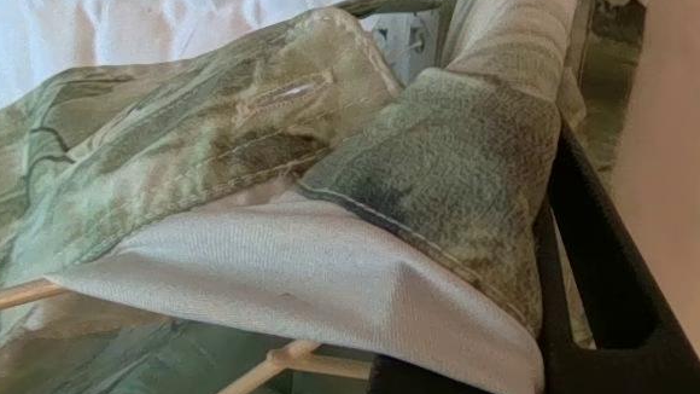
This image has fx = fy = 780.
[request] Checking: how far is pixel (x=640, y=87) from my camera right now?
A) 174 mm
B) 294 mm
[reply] B)
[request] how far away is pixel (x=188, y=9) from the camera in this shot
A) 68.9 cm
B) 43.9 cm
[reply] B)
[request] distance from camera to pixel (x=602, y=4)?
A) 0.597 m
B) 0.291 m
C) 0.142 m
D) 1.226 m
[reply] B)
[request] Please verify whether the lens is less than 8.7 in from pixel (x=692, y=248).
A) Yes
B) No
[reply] B)
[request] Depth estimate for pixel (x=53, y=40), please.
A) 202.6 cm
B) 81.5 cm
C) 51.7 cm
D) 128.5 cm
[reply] C)
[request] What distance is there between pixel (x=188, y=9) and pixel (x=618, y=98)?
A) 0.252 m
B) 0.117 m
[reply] A)
